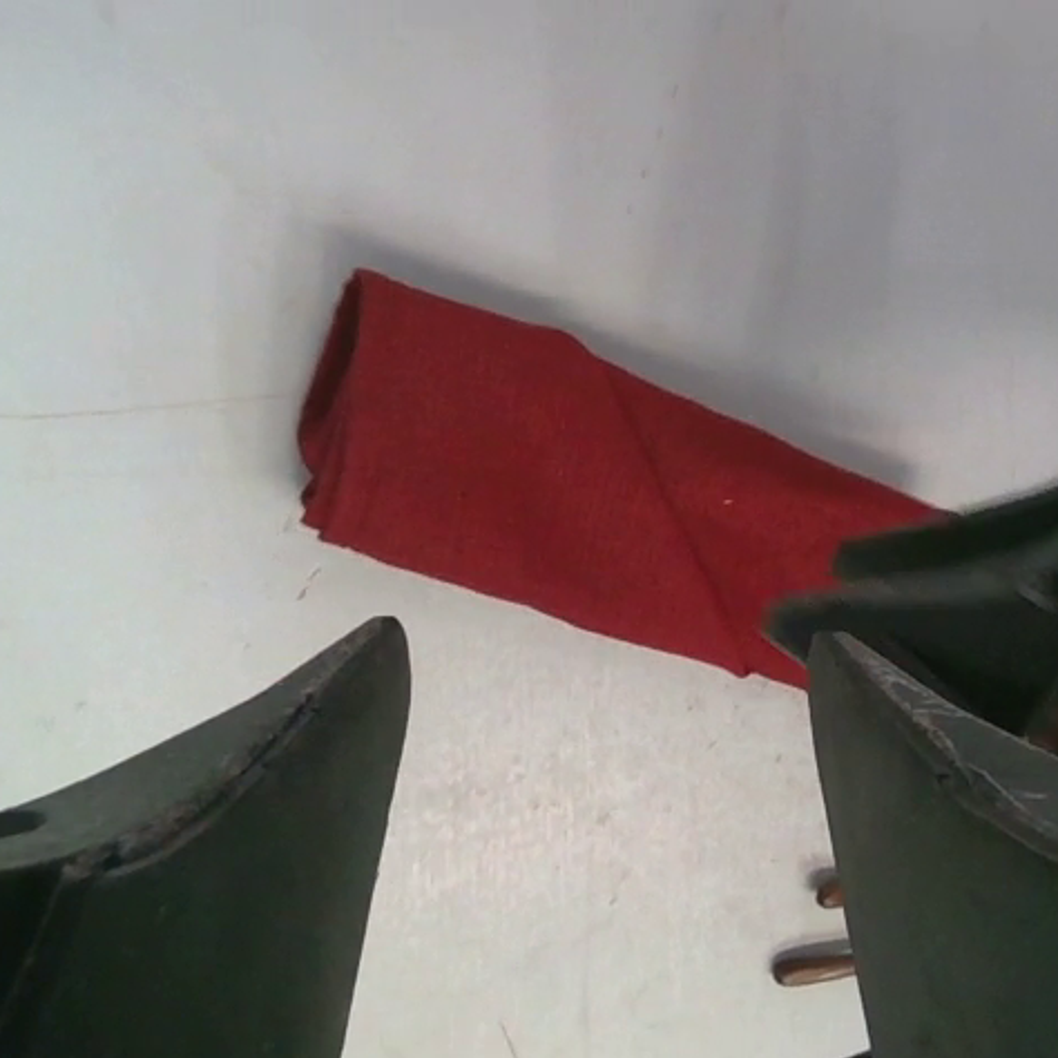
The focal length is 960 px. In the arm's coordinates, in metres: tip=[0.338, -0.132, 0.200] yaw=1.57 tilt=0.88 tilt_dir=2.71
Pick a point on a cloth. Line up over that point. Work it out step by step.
Cloth: at (527, 478)
Where the gripper would land: (363, 545)
Gap right in the image: about 0.054 m
Gap up in the image: about 0.020 m
Image right, in the arm's axes = (cos(yaw), sin(yaw)) = (cos(1.57), sin(1.57)) = (0.001, 1.000)
Image up, in the arm's axes = (-sin(yaw), cos(yaw)) = (-1.000, 0.001)
Move = gap right * image right + gap up * image up = 0.054 * (0.001, 1.000) + 0.020 * (-1.000, 0.001) = (-0.020, 0.054) m
Goal = tip + move = (0.338, -0.132) + (-0.020, 0.054) = (0.318, -0.078) m
Length of the move = sqrt((-0.020)^2 + 0.054^2) = 0.058 m
Already lined up (within 0.02 m)? 0.058 >= 0.02, so no
